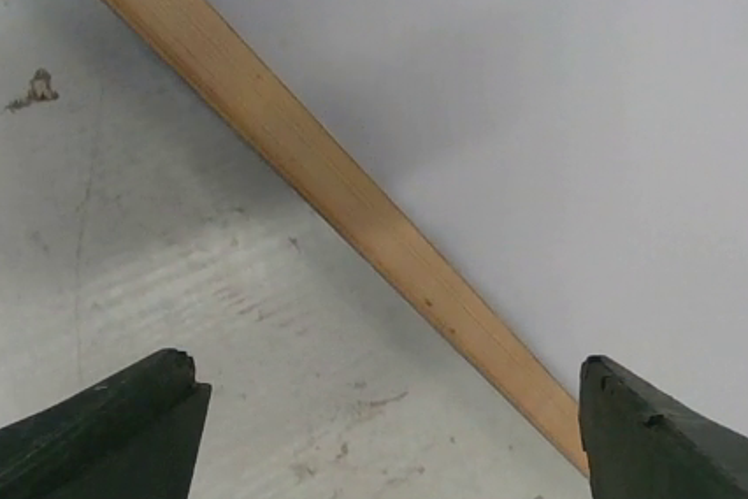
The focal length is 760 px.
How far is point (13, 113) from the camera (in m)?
0.164
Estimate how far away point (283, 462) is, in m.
0.228
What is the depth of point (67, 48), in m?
0.164
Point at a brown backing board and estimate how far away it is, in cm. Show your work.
Position in the image: (304, 144)
Opposite edges: (269, 162), (313, 117)
Apparent size = sqrt((313 - 269)^2 + (162 - 117)^2) = 63 px
Physical size ≈ 1.4 cm
Depth = focal length * physical size / apparent size = 760 * 1.4 / 63 = 16.9 cm
